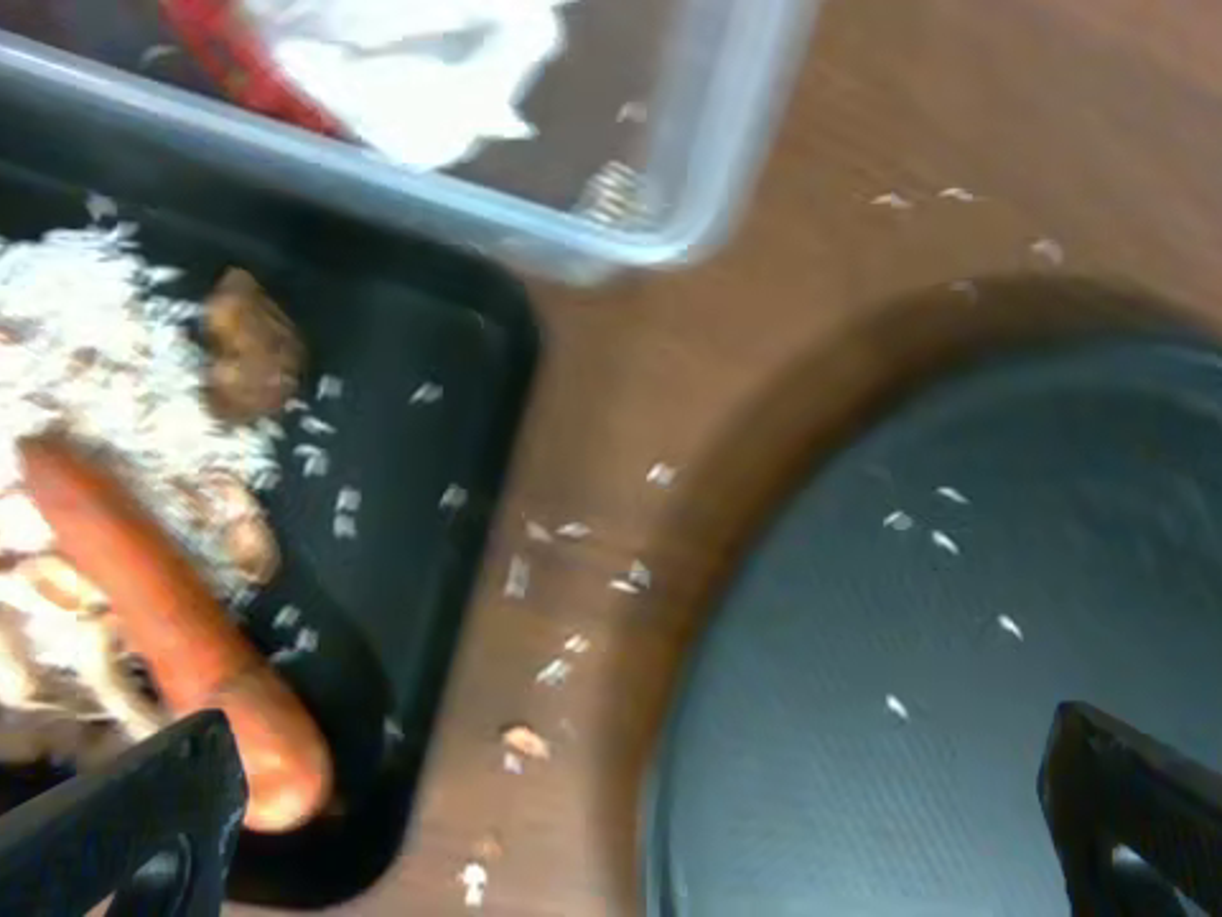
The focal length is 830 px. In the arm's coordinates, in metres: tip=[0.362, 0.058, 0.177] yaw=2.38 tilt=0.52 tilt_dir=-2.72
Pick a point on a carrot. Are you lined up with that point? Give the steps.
Carrot: pixel (179, 676)
Where the gripper would land: (526, 574)
Gap right in the picture ≈ -0.097 m
Gap up in the picture ≈ -0.024 m
Picture right, in the arm's axes = (cos(yaw), sin(yaw)) = (cos(2.38), sin(2.38)) = (-0.724, 0.690)
Picture up, in the arm's axes = (-sin(yaw), cos(yaw)) = (-0.690, -0.724)
Move = gap right × picture right + gap up × picture up = -0.097 × (-0.724, 0.690) + (-0.024) × (-0.690, -0.724) = (0.087, -0.050) m
New position = tip + move = (0.362, 0.058) + (0.087, -0.050) = (0.449, 0.008) m
Distance to move = √(0.087² + (-0.050)²) = 0.100 m
Lined up (within 0.02 m)? 0.100 ≥ 0.02, so no
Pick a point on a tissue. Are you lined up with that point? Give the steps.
Tissue: pixel (406, 54)
Where the gripper would land: (526, 574)
Gap right in the picture ≈ -0.039 m
Gap up in the picture ≈ 0.155 m
Picture right, in the arm's axes = (cos(yaw), sin(yaw)) = (cos(2.38), sin(2.38)) = (-0.724, 0.690)
Picture up, in the arm's axes = (-sin(yaw), cos(yaw)) = (-0.690, -0.724)
Move = gap right × picture right + gap up × picture up = -0.039 × (-0.724, 0.690) + 0.155 × (-0.690, -0.724) = (-0.079, -0.139) m
New position = tip + move = (0.362, 0.058) + (-0.079, -0.139) = (0.283, -0.081) m
Distance to move = √((-0.079)² + (-0.139)²) = 0.160 m
Lined up (within 0.02 m)? 0.160 ≥ 0.02, so no
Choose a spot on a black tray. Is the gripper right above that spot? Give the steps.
Black tray: pixel (456, 485)
Where the gripper would land: (526, 574)
Gap right in the picture ≈ -0.023 m
Gap up in the picture ≈ 0.030 m
Picture right, in the arm's axes = (cos(yaw), sin(yaw)) = (cos(2.38), sin(2.38)) = (-0.724, 0.690)
Picture up, in the arm's axes = (-sin(yaw), cos(yaw)) = (-0.690, -0.724)
Move = gap right × picture right + gap up × picture up = -0.023 × (-0.724, 0.690) + 0.030 × (-0.690, -0.724) = (-0.004, -0.038) m
New position = tip + move = (0.362, 0.058) + (-0.004, -0.038) = (0.358, 0.020) m
Distance to move = √((-0.004)² + (-0.038)²) = 0.038 m
Lined up (within 0.02 m)? 0.038 ≥ 0.02, so no
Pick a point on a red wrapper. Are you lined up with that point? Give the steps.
Red wrapper: pixel (243, 54)
Where the gripper would land: (526, 574)
Gap right in the picture ≈ -0.087 m
Gap up in the picture ≈ 0.158 m
Picture right, in the arm's axes = (cos(yaw), sin(yaw)) = (cos(2.38), sin(2.38)) = (-0.724, 0.690)
Picture up, in the arm's axes = (-sin(yaw), cos(yaw)) = (-0.690, -0.724)
Move = gap right × picture right + gap up × picture up = -0.087 × (-0.724, 0.690) + 0.158 × (-0.690, -0.724) = (-0.046, -0.174) m
New position = tip + move = (0.362, 0.058) + (-0.046, -0.174) = (0.316, -0.116) m
Distance to move = √((-0.046)² + (-0.174)²) = 0.180 m
Lined up (within 0.02 m)? 0.180 ≥ 0.02, so no
